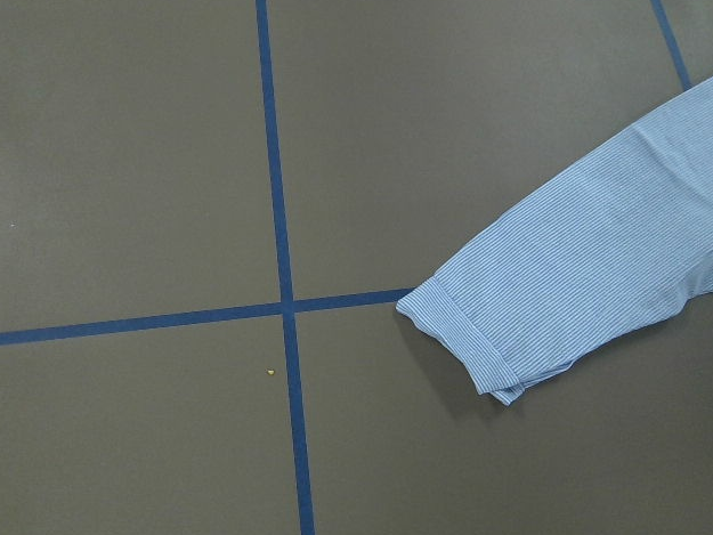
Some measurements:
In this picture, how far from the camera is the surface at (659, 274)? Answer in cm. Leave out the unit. 44.6
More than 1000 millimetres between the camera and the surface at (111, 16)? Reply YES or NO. NO
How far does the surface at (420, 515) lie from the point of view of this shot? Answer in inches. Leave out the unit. 15.4
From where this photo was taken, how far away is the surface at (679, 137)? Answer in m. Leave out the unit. 0.489
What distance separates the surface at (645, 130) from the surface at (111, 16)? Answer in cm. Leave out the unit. 51.3
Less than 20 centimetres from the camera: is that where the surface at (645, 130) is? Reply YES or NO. NO
